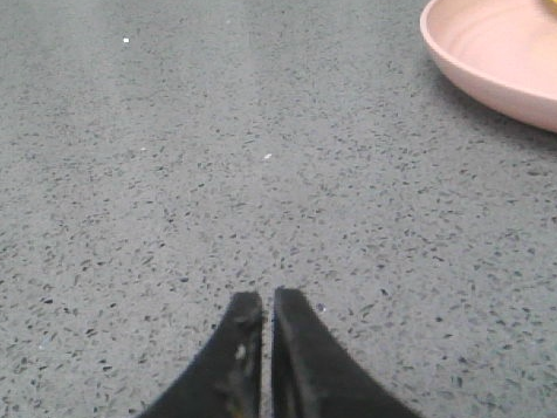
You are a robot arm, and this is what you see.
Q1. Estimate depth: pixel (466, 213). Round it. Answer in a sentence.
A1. I'd estimate 0.21 m.

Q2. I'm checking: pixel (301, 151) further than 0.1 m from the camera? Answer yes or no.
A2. yes

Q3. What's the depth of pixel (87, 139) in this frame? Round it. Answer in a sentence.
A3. I'd say 0.29 m.

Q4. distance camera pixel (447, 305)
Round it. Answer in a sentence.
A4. The camera is 0.18 m from pixel (447, 305).

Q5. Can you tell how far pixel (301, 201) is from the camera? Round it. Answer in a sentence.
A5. I'd say 0.23 m.

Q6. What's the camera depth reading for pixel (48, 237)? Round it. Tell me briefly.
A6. Around 0.23 m.

